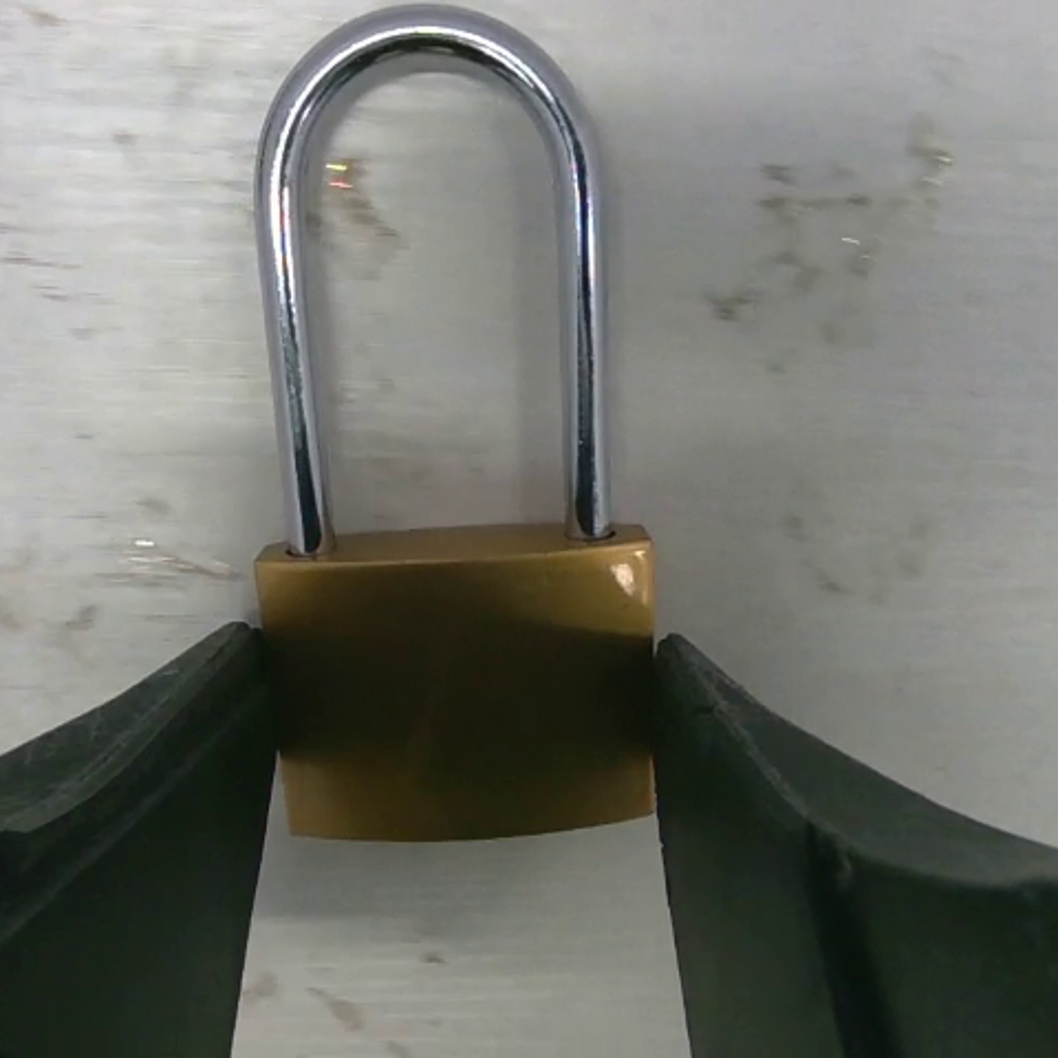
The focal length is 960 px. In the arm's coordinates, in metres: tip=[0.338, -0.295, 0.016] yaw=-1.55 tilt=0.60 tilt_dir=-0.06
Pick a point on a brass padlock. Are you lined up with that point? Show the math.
Brass padlock: pixel (457, 684)
Where the gripper would land, going straight down: (460, 648)
Offset right in the picture: about 0.000 m
Offset up in the picture: about -0.001 m
Picture right, in the arm's axes = (cos(yaw), sin(yaw)) = (cos(-1.55), sin(-1.55)) = (0.021, -1.000)
Picture up, in the arm's axes = (-sin(yaw), cos(yaw)) = (1.000, 0.021)
Move = offset right * picture right + offset up * picture up = 0.000 * (0.021, -1.000) + (-0.001) * (1.000, 0.021) = (-0.001, 0.000) m
New position = tip + move = (0.338, -0.295) + (-0.001, 0.000) = (0.337, -0.295) m
Distance to move = sqrt((-0.001)^2 + 0.000^2) = 0.001 m
Lined up (within 0.02 m)? 0.001 < 0.02, so yes
